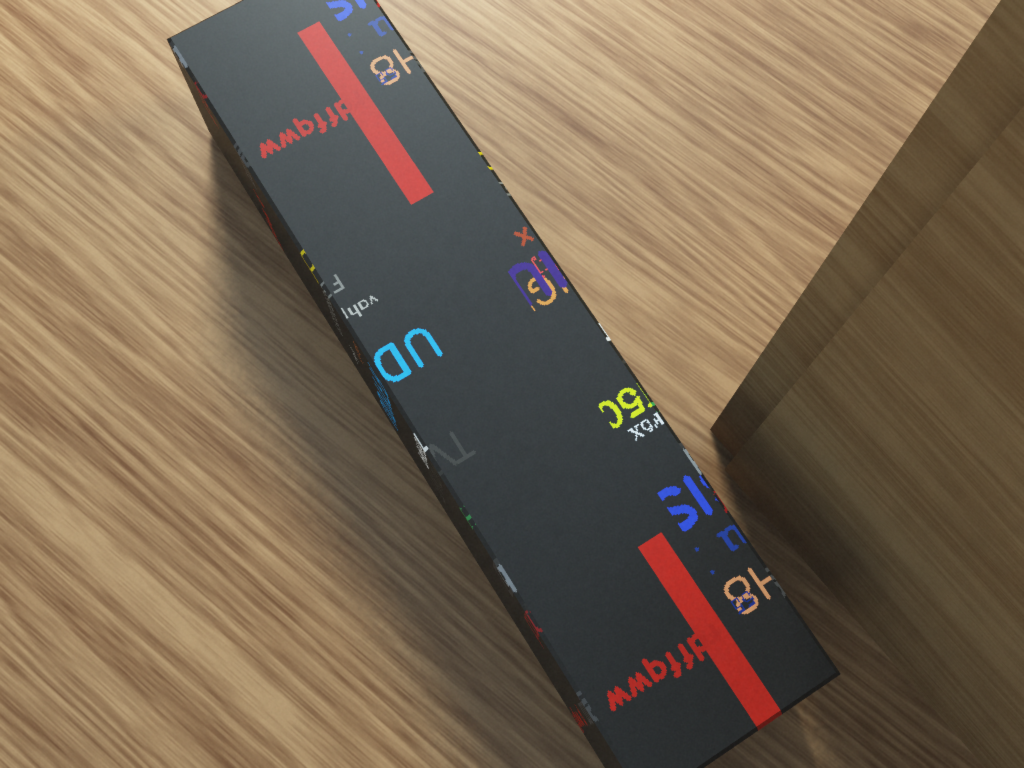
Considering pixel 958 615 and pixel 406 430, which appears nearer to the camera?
pixel 958 615

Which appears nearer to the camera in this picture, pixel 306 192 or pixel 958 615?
pixel 958 615

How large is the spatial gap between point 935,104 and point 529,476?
111 mm

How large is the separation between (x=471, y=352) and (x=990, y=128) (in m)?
0.120

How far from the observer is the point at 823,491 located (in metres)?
0.225

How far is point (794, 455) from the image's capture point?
0.225m

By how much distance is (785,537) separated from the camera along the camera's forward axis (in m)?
0.261

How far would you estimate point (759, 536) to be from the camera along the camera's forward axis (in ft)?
0.859

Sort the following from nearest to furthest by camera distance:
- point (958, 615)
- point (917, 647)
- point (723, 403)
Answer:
point (958, 615) < point (917, 647) < point (723, 403)

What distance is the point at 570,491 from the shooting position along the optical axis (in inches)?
8.77

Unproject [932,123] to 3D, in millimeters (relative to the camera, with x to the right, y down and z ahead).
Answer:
(47, -29, 135)

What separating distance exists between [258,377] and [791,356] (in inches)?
4.83

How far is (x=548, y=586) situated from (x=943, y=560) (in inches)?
2.66

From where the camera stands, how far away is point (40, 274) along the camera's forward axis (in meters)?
0.277

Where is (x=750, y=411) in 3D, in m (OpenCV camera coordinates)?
(0.048, 0.005, 0.240)

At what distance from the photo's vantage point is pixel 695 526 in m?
0.221

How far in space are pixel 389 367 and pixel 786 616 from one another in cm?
8.6

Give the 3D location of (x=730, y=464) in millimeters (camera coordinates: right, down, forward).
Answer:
(47, 17, 260)

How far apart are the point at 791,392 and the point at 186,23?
180 millimetres

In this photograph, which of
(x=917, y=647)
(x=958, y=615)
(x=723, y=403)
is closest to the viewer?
(x=958, y=615)

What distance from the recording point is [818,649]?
21.5 centimetres

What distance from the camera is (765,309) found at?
27.7 cm
